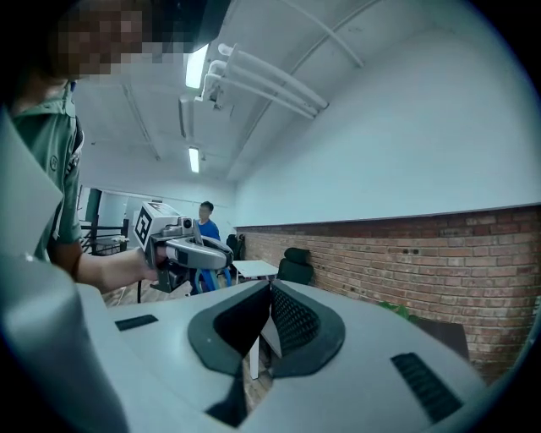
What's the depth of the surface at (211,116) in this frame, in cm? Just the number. 135.7
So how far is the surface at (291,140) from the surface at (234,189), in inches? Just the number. 125.2
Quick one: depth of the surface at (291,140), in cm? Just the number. 171.9
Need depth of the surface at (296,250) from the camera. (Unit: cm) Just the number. 141.1
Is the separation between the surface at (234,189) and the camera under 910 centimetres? yes
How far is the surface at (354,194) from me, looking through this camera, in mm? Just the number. 860
